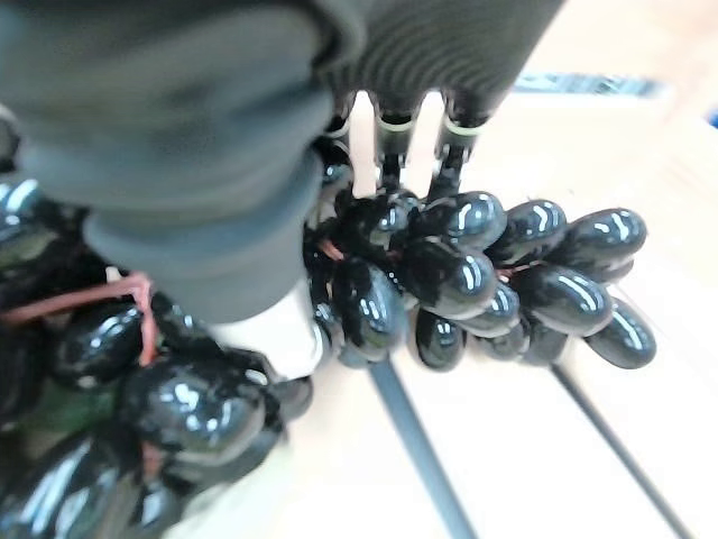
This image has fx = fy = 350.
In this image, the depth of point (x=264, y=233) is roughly 4.1 cm.
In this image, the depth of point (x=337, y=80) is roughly 5.0 cm.
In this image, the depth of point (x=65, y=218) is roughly 8.1 cm.
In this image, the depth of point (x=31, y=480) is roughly 5.5 cm.
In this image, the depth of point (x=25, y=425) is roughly 8.4 cm.
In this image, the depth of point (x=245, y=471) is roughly 7.1 cm.
